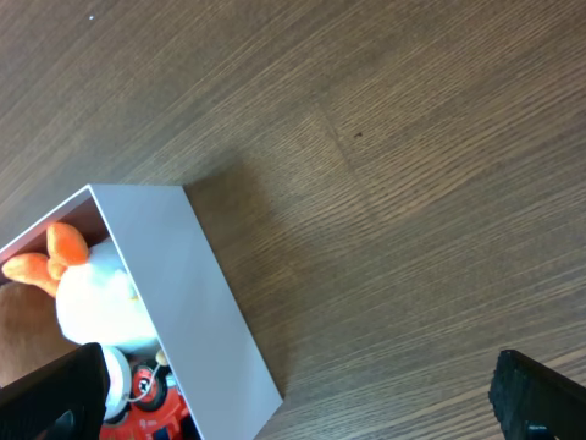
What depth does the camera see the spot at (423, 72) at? approx. 25.6 centimetres
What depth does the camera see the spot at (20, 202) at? approx. 40.8 centimetres
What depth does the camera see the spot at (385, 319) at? approx. 27.6 centimetres
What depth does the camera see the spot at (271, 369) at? approx. 31.2 centimetres
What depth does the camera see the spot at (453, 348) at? approx. 26.0 centimetres
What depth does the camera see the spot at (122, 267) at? approx. 28.5 centimetres
